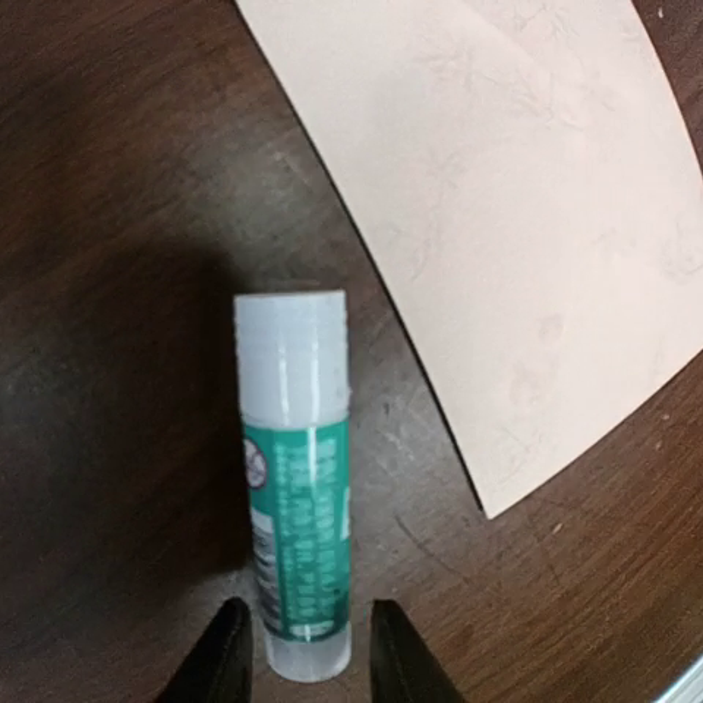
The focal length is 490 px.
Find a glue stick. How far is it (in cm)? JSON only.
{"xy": [290, 336], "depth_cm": 7.0}
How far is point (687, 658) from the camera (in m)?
0.16
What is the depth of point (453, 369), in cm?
10.4
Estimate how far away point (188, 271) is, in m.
0.09
